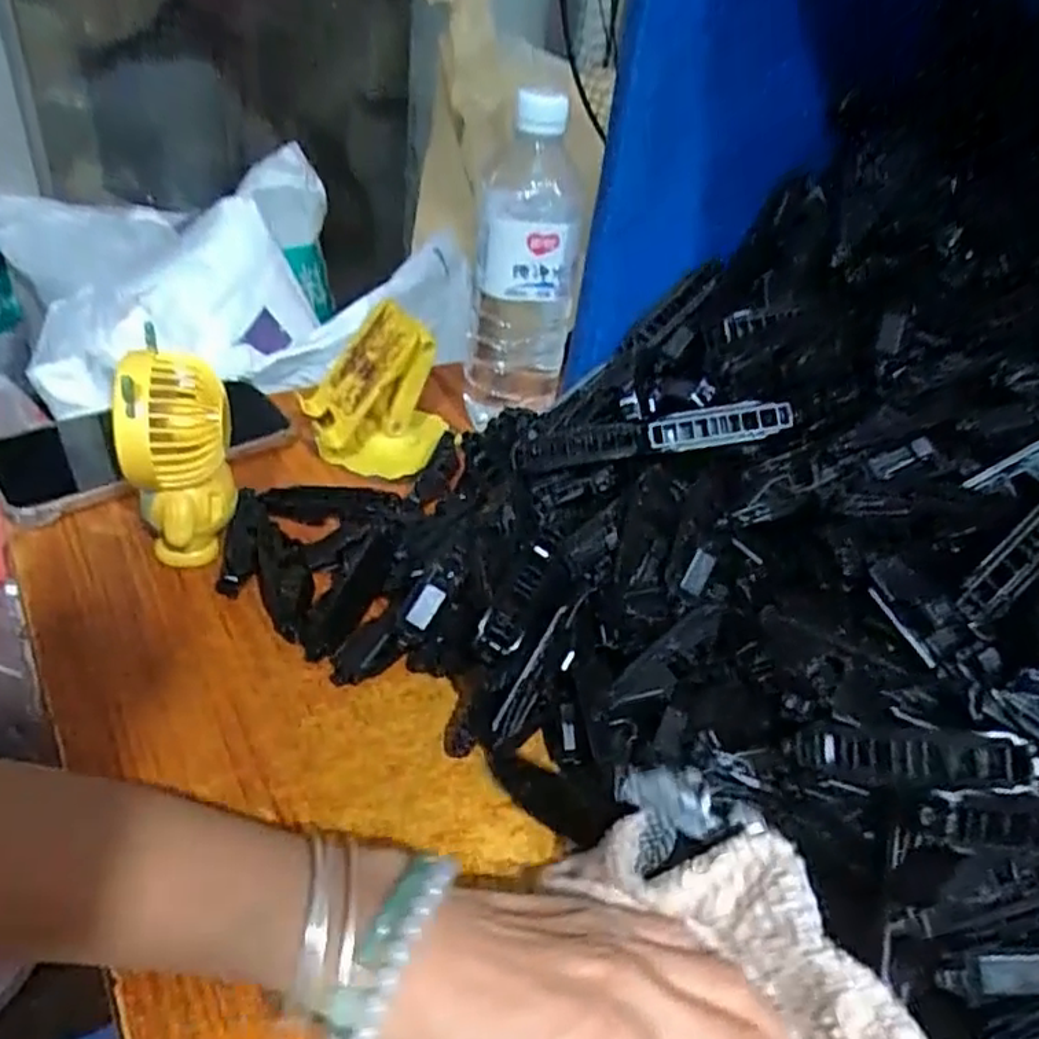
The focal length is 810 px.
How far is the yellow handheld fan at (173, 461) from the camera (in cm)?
40.6
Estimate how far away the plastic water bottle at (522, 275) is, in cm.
52.0
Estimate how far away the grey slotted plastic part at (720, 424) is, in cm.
42.5
